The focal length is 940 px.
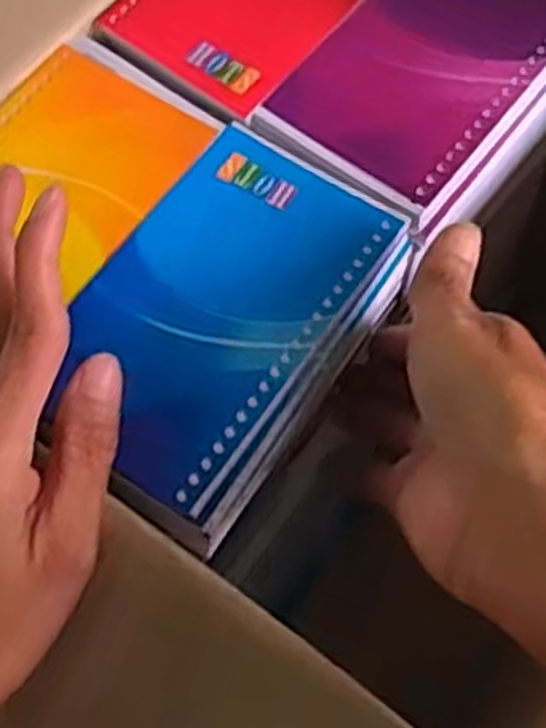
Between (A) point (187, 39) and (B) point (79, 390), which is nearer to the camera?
(B) point (79, 390)

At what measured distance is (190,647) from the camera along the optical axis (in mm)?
293

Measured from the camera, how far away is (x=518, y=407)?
24.3 centimetres

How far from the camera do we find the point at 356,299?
1.109 ft

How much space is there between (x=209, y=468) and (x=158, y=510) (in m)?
0.021

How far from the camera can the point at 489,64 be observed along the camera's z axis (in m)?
0.368

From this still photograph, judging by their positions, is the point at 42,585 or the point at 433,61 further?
the point at 433,61

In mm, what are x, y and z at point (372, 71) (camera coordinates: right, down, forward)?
(40, -119, 371)

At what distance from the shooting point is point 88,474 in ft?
0.957

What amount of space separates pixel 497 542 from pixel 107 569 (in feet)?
0.409

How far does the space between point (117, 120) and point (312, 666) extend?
21.8 centimetres

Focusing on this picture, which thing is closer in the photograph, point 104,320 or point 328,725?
point 328,725

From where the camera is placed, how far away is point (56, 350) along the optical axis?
27.9cm

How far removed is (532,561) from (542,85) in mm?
216

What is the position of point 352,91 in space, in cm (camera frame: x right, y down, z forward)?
(3.2, -10.9, 36.8)

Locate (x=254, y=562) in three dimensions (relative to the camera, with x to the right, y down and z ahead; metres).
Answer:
(-0.010, 0.104, 0.516)

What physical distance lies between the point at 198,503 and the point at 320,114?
0.525 feet

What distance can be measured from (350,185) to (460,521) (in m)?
0.152

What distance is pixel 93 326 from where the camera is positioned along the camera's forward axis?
33.2cm

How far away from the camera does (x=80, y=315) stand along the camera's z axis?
33.4cm

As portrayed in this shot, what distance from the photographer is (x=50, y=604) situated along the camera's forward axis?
0.288 meters

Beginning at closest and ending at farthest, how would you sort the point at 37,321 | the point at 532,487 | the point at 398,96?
the point at 532,487 < the point at 37,321 < the point at 398,96

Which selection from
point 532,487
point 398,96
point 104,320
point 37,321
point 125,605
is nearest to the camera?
point 532,487
